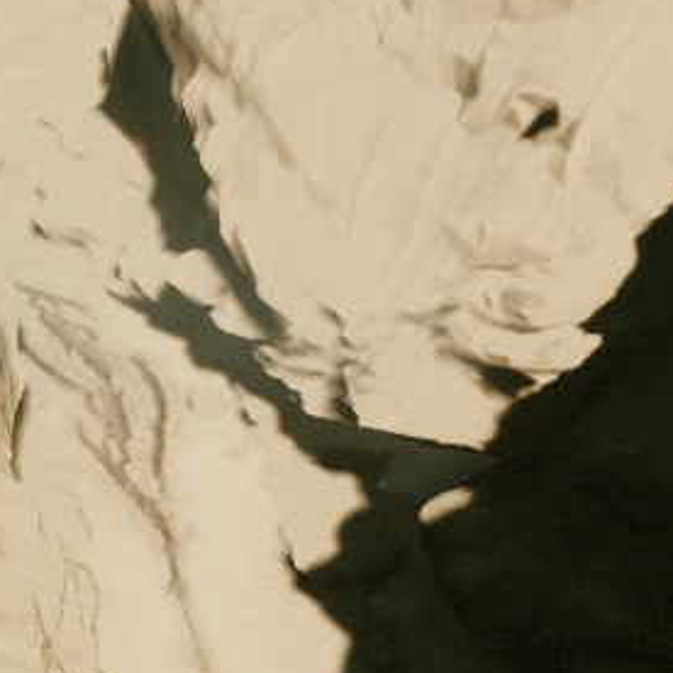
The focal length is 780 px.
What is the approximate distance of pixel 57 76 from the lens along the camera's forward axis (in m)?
35.8

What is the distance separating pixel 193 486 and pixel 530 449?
11977 mm

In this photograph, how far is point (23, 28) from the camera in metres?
36.3

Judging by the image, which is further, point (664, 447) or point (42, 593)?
point (664, 447)

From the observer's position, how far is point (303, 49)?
74.1ft

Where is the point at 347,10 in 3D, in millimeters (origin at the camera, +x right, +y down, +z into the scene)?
(74, -7884, 22377)

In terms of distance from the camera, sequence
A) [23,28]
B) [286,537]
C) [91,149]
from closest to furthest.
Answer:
1. [286,537]
2. [91,149]
3. [23,28]

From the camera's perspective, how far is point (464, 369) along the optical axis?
22501 millimetres

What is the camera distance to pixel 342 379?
25.8 m

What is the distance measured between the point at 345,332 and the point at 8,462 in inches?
418

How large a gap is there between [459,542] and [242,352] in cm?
1297

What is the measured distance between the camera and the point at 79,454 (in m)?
26.2

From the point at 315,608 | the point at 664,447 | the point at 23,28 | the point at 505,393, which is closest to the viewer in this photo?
the point at 664,447

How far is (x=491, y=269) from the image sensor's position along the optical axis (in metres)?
21.6

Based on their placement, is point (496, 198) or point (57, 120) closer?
point (496, 198)

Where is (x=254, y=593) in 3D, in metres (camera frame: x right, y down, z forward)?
(-2.76, 8.76, 25.22)

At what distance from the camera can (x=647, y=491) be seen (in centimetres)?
1688

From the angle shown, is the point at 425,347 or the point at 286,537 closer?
the point at 425,347

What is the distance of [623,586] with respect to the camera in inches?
719

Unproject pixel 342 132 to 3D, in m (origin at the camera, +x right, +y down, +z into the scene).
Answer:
(0.00, -5.17, 23.01)

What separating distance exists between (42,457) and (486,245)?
50.4 feet

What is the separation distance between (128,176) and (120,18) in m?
5.35

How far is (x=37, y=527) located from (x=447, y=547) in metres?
10.6
